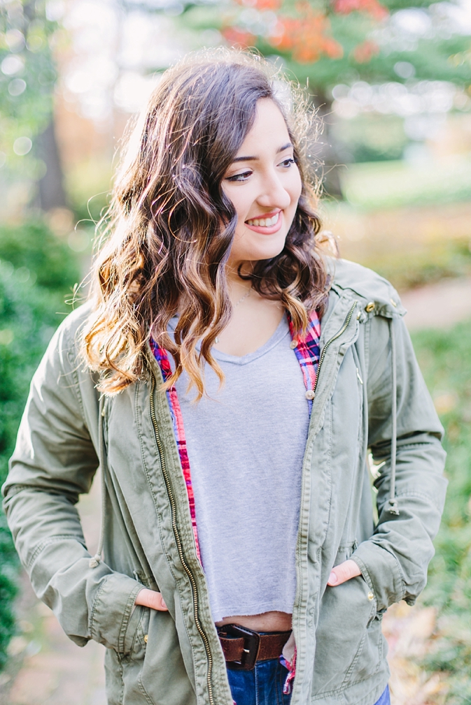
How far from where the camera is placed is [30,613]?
3733 millimetres

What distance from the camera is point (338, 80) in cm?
1541

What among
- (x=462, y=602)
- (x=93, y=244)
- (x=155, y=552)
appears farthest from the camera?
(x=462, y=602)

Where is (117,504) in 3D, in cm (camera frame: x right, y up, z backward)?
(-32, -42, -173)

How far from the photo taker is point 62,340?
1.83 meters

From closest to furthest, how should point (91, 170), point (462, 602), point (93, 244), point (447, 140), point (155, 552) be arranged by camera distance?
point (155, 552), point (93, 244), point (462, 602), point (91, 170), point (447, 140)

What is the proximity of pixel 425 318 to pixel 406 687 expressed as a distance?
6.38m

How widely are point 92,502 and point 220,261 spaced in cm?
381

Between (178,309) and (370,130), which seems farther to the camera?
(370,130)

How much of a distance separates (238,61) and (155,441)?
1133 mm

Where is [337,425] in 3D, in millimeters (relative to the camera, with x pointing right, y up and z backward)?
(263, -189, -1627)

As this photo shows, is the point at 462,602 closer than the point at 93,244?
No

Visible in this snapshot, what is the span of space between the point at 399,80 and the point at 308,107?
573 inches

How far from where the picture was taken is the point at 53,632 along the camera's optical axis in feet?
11.6

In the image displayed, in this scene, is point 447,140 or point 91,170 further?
point 447,140

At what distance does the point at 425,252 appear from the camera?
11.4 m

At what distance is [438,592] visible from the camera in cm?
322

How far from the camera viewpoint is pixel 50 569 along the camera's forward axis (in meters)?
1.76

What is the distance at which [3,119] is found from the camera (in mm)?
6767

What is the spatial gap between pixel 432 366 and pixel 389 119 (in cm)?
3607

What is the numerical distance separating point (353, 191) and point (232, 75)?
24.9 metres

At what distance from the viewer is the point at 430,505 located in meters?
1.80

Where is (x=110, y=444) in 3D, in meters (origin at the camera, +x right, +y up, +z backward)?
(-0.33, -0.24, -1.65)
